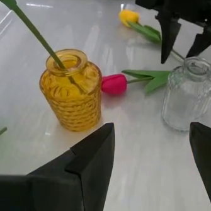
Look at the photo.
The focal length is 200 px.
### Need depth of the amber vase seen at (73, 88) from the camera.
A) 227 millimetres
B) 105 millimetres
A

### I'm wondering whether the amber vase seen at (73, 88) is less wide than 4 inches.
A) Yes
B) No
A

